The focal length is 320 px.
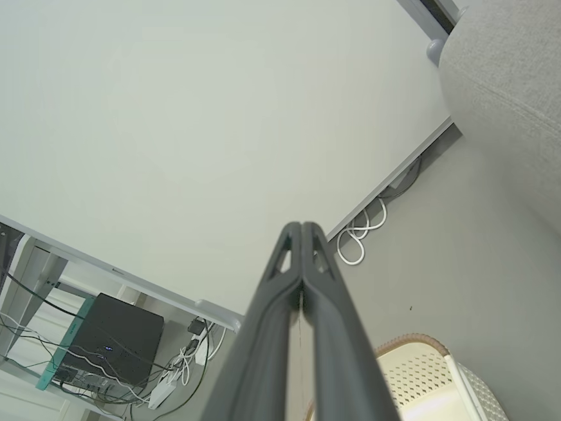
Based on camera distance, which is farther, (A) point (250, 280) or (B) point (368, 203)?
(A) point (250, 280)

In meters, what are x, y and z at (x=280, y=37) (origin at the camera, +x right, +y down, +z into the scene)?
(0.000, -0.342, 0.621)

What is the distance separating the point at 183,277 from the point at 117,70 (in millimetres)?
582

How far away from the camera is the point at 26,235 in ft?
2.908

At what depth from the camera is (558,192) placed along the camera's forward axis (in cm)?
22.0

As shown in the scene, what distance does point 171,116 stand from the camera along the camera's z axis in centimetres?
70.2

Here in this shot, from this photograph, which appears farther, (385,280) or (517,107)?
(385,280)

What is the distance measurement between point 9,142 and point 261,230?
2.000ft

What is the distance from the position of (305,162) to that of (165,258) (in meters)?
0.491

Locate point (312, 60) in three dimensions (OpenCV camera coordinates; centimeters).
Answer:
(6.6, -31.0, 64.4)

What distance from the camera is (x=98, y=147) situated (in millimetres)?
734

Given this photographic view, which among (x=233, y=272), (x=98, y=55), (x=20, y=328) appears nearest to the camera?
(x=98, y=55)

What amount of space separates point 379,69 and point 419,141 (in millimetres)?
207

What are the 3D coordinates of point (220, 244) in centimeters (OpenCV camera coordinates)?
(-17.1, 9.6, 90.2)

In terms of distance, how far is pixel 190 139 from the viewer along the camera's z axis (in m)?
0.731

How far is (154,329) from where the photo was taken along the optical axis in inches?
85.44

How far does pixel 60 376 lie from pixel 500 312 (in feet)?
6.647

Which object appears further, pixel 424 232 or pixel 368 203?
pixel 368 203

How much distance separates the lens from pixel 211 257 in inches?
36.45

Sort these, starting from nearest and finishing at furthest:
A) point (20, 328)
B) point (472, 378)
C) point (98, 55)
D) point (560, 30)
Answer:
point (560, 30) < point (472, 378) < point (98, 55) < point (20, 328)

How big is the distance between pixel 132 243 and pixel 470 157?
89.5 cm

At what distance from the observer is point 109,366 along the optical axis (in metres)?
1.696

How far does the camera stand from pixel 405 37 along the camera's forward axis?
62.1 centimetres
